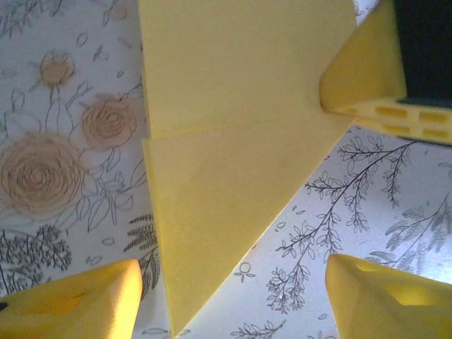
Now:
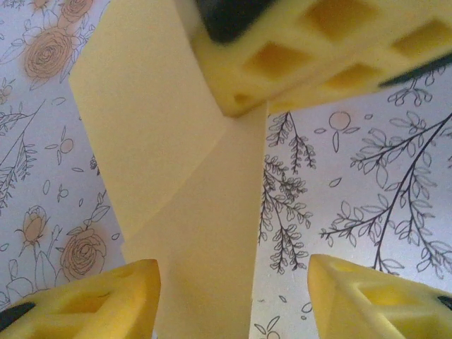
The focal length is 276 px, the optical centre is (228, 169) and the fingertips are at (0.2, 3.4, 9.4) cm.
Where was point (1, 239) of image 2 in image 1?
[6, 63]
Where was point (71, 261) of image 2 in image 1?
[95, 122]
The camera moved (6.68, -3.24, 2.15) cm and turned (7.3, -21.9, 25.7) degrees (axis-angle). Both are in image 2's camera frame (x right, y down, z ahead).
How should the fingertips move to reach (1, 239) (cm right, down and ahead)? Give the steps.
In image 1: (6, 63)
Lens distortion: small
Without the rotation = (6, 63) rotated by (-7.3, 21.9, -25.7) degrees = (133, 180)
Shift in x = 133 - 1 = 132 px
Pixels from centre = 133 - 228 = -95 px
Depth = (focal length * move right - pixels from centre * move ahead) / shift = (276 * 6.68 - (-95) * 2.15) / 132 = (1843.68 - (-204.25)) / 132 = 2047.93 / 132 = 15.5 cm
Right of the camera: about -12.9 cm
Down from the camera: about 4.0 cm
From the fingertips = (right, down, depth) - fingertips = (-12.9, 4.0, 15.5) - (0.2, 3.4, 9.4) = (-13.1, 0.6, 6.1) cm
Between the fingers? no
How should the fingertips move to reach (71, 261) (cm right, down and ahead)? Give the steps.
In image 1: (95, 122)
Lens distortion: small
Without the rotation = (95, 122) rotated by (-7.3, 21.9, -25.7) degrees = (208, 193)
Shift in x = 208 - 71 = 137 px
Pixels from centre = 208 - 228 = -20 px
Depth = (focal length * move right - pixels from centre * move ahead) / shift = (276 * 6.68 - (-20) * 2.15) / 137 = (1843.68 - (-43)) / 137 = 1886.68 / 137 = 13.8 cm
Right of the camera = (x - centre x) * depth / focal length = (71 - 228) * 13.8 / 276 = -7.8 cm
Down from the camera = (y - centre y) * depth / focal length = (261 - 169) * 13.8 / 276 = 4.6 cm
From the fingertips = (right, down, depth) - fingertips = (-7.8, 4.6, 13.8) - (0.2, 3.4, 9.4) = (-8.0, 1.2, 4.4) cm
Between the fingers? no
